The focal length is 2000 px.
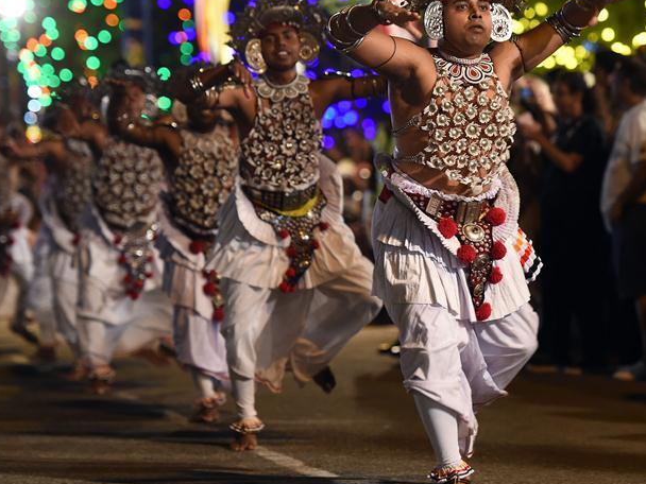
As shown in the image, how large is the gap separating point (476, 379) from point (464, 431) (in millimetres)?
328

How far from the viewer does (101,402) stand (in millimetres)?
13645

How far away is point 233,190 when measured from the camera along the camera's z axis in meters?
11.1

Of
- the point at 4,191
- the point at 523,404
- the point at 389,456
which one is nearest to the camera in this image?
the point at 389,456

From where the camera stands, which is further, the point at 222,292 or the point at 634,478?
the point at 222,292

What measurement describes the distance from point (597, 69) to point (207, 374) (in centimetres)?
441

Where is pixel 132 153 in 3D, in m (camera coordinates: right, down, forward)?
(-1.35, -0.63, 14.19)

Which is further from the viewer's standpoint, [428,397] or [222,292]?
[222,292]

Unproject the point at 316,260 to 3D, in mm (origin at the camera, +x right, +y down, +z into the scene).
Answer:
(-38, 102, 10963)

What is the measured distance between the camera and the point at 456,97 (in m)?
8.79

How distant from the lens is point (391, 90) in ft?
29.2

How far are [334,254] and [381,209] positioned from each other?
2.04 metres

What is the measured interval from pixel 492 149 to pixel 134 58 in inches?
790

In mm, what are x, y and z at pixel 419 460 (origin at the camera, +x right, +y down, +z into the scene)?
(483, 1096, 10049)

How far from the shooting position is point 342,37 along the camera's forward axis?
28.4 ft

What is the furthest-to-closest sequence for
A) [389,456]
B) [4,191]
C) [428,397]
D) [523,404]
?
1. [4,191]
2. [523,404]
3. [389,456]
4. [428,397]

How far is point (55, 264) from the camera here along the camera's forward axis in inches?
625

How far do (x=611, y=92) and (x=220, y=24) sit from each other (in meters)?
12.5

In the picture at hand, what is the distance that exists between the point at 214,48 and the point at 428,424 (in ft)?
60.0

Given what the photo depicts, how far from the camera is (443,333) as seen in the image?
861 cm

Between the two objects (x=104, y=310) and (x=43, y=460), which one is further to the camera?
(x=104, y=310)

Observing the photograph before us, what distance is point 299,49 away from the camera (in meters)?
11.0

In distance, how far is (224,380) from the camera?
12.5 m
